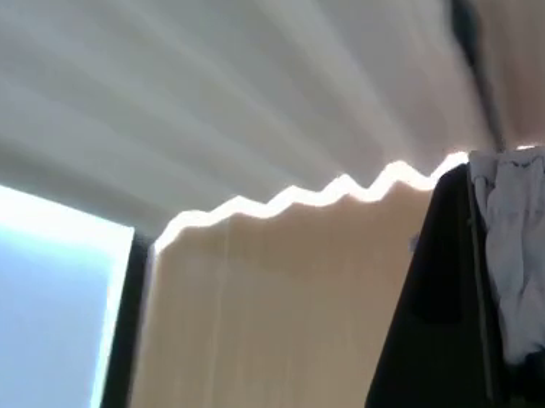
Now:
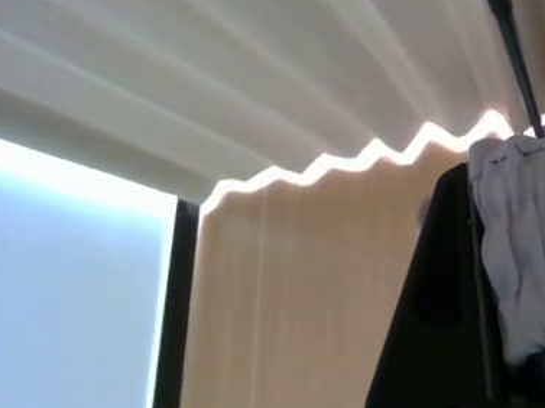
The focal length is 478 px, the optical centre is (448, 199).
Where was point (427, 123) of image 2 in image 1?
[395, 162]
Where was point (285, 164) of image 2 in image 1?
[250, 194]
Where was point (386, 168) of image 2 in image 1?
[351, 205]
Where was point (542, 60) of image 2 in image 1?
[509, 103]
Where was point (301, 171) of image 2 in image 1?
[266, 202]
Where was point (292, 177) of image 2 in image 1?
[254, 209]
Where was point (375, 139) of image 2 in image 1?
[341, 174]
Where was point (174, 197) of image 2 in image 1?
[130, 229]
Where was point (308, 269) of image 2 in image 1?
[269, 306]
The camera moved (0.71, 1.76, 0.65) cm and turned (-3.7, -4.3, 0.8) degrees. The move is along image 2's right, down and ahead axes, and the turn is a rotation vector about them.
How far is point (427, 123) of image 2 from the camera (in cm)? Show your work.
Match in image 1: (395, 162)
Lens distortion: small
Without the rotation = (395, 162) rotated by (3.7, 4.3, -0.8) degrees = (430, 132)
Disparity in y = 132 − 123 = 9 px, too small to triangulate
Depth ≈ 129.4 cm
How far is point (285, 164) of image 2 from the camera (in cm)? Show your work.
Match in image 1: (250, 194)
Lens distortion: small
Without the rotation = (250, 194) rotated by (3.7, 4.3, -0.8) degrees = (290, 166)
Disparity in x = 290 − 285 = 5 px, too small to triangulate
Depth ≈ 145.9 cm
